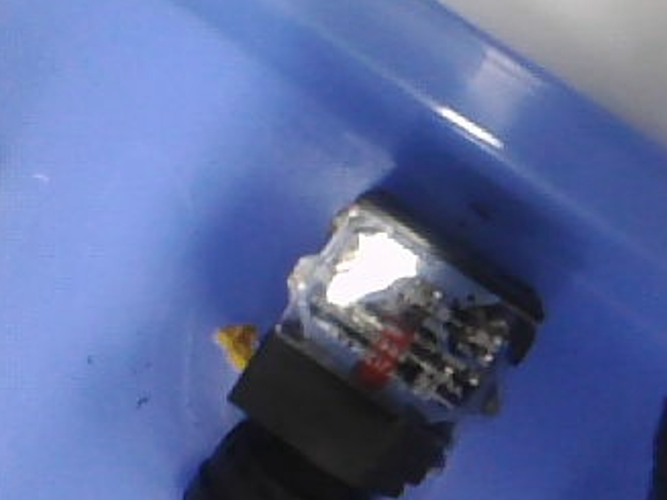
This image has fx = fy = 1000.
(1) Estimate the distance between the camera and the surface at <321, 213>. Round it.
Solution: 7 inches
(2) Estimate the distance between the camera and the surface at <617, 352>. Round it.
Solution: 7 inches
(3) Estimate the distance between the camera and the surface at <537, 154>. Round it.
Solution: 6 inches
